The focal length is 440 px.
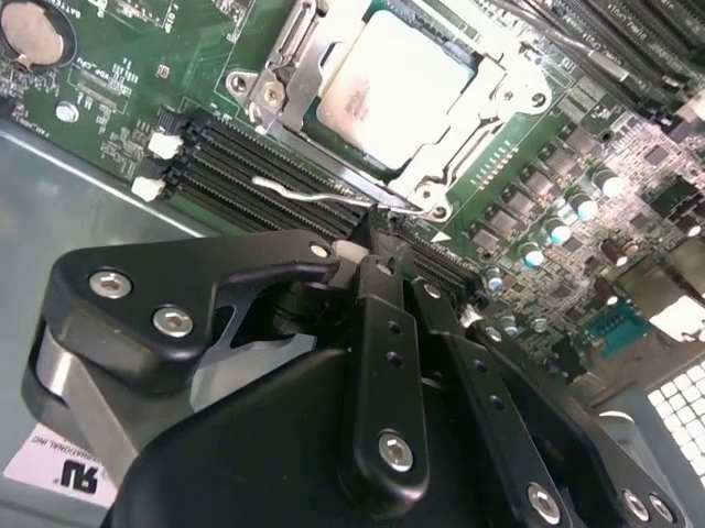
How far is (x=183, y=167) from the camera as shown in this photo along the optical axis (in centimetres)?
16.9

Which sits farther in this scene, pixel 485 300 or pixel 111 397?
pixel 485 300

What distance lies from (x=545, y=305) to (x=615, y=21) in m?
0.12

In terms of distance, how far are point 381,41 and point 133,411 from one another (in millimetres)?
130

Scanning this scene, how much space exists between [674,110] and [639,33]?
2.8 cm

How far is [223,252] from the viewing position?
0.09 metres

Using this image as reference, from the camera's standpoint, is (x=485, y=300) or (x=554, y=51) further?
(x=485, y=300)

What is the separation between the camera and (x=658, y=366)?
0.19 meters

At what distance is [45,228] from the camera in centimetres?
15.8

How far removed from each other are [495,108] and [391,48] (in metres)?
0.04

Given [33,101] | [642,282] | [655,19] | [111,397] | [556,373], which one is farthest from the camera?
[556,373]

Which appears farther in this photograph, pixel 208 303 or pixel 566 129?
pixel 566 129

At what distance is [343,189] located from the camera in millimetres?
181

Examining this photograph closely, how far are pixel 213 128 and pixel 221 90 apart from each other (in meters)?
0.01

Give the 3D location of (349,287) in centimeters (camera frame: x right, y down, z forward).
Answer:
(0.0, 0.7, 11.6)

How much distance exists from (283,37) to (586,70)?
0.10 metres

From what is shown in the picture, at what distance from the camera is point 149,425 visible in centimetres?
6.4

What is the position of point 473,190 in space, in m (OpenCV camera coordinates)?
(0.050, -0.029, 0.179)

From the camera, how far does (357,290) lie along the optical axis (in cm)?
10.8

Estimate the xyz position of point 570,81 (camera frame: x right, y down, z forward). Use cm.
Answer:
(7.8, -6.4, 15.4)

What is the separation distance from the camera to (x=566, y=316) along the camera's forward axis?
215 millimetres

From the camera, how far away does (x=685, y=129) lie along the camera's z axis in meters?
0.14

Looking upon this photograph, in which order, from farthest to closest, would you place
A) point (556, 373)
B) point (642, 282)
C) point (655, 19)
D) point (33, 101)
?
point (556, 373) → point (642, 282) → point (33, 101) → point (655, 19)
